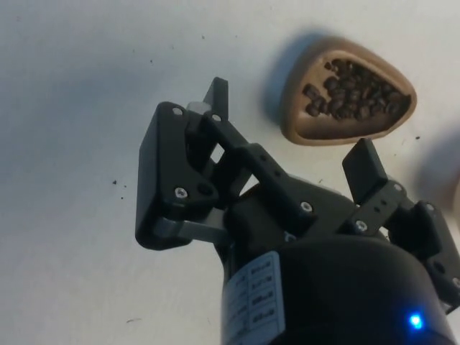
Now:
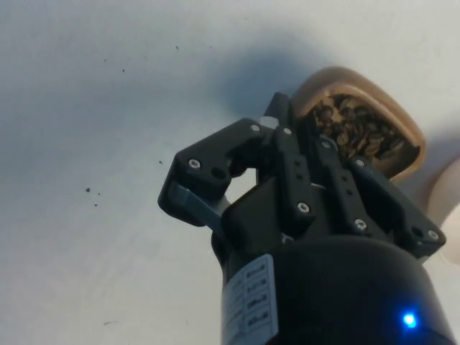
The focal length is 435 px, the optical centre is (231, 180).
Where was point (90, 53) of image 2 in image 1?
[120, 44]
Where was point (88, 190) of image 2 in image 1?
[114, 182]
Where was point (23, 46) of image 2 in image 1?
[56, 37]
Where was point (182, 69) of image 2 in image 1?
[209, 59]
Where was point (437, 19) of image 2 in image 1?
out of view
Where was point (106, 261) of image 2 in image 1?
[130, 255]
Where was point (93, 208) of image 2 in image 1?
[119, 202]
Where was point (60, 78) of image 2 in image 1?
[90, 69]
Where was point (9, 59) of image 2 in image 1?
[43, 50]
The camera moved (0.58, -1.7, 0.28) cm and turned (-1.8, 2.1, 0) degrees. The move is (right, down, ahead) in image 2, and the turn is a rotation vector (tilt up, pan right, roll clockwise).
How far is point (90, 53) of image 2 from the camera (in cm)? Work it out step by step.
Match in image 1: (120, 44)
Lens distortion: small
Corrected for the turn = (120, 44) rotated by (1.8, -2.1, 0) degrees = (102, 27)
Shift in y = 27 - 53 = -26 px
Pixels from centre = 27 - 180 = -153 px
Depth = (focal length * move down - pixels from centre * move ahead) / shift = (435 * (-1.7) - (-153) * 0.28) / (-26) = (-739.5 - (-42.84)) / (-26) = -696.66 / (-26) = 26.8 cm
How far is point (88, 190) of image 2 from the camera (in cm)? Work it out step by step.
Match in image 1: (114, 182)
Lens distortion: small
Corrected for the turn = (114, 182) rotated by (1.8, -2.1, 0) degrees = (97, 168)
Shift in y = 168 - 190 = -22 px
Pixels from centre = 168 - 180 = -12 px
Depth = (focal length * move down - pixels from centre * move ahead) / shift = (435 * (-1.7) - (-12) * 0.28) / (-22) = (-739.5 - (-3.36)) / (-22) = -736.14 / (-22) = 33.5 cm
